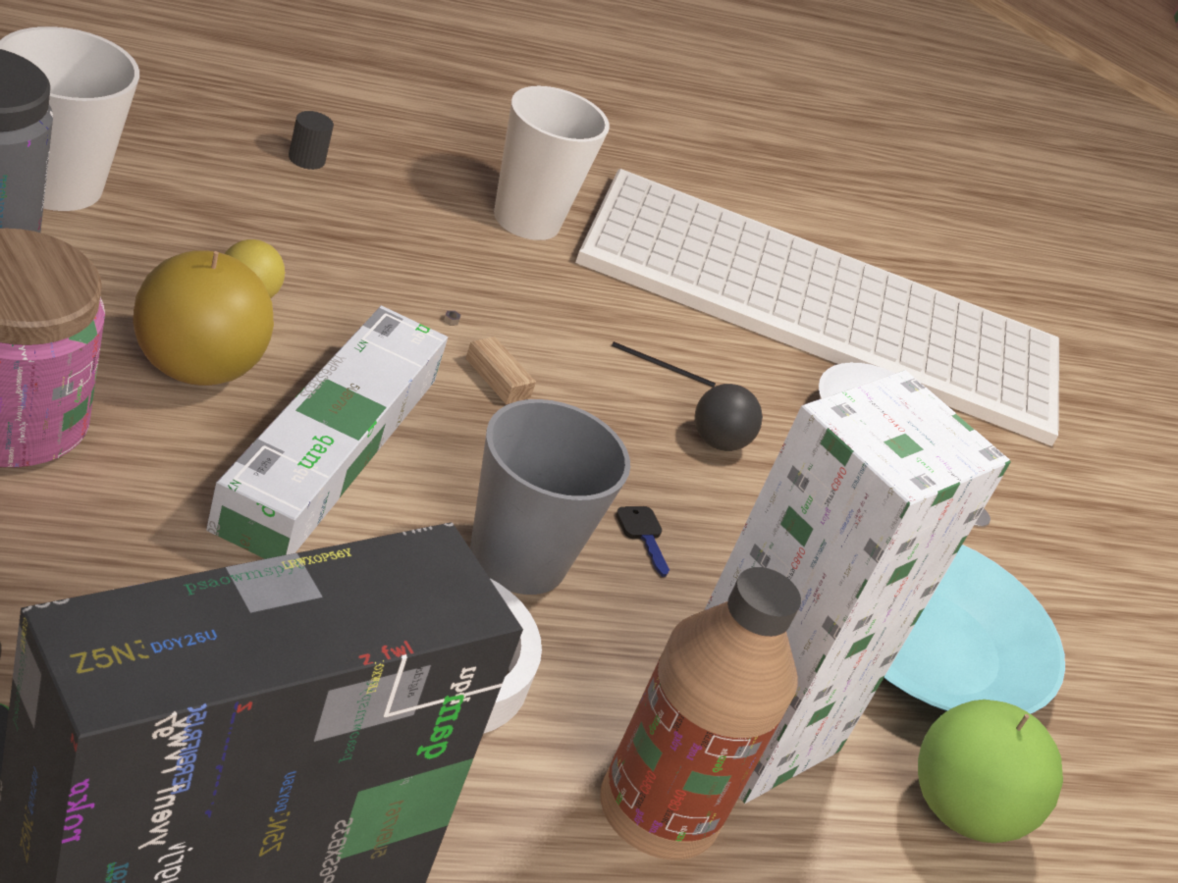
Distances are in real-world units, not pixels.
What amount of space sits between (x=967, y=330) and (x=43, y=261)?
2.219 feet

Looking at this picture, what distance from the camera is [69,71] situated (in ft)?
3.565

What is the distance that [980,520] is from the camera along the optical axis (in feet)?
3.637

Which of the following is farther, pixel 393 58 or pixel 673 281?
pixel 393 58

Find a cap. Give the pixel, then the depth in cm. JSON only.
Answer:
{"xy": [310, 139], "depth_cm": 118.2}

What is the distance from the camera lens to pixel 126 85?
3.518 feet

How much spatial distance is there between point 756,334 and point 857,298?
0.097 meters

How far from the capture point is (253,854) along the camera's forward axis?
63.4 centimetres

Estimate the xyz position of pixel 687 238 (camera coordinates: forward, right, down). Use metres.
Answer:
(1.240, 0.071, -0.147)

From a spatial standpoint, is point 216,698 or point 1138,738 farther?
point 1138,738

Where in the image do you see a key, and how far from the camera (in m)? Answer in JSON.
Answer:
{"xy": [644, 530], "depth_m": 1.003}

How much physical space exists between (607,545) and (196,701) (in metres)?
0.454

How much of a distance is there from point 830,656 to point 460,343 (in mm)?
386

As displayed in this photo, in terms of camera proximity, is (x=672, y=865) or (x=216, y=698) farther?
(x=672, y=865)

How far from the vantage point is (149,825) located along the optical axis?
58.6 centimetres

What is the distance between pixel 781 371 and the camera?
46.33 inches

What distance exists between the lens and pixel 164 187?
3.708 feet

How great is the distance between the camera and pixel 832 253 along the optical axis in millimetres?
1285

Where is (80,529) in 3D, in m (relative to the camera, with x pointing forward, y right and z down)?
(0.881, -0.261, 0.045)
